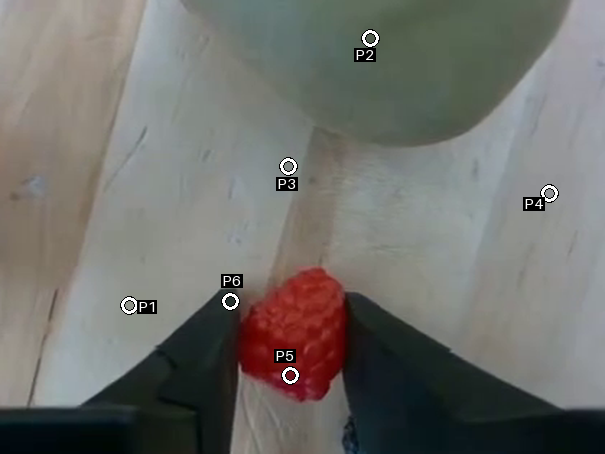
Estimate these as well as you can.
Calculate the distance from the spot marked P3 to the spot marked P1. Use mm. 48mm.
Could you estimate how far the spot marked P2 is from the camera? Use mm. 65mm.
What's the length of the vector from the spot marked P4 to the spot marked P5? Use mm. 74mm.
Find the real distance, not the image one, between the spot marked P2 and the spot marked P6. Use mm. 58mm.
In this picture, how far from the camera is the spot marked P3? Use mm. 106mm.
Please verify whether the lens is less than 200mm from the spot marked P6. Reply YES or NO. YES.
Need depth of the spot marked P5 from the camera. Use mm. 94mm.
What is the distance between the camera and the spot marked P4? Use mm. 116mm.
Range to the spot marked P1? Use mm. 103mm.
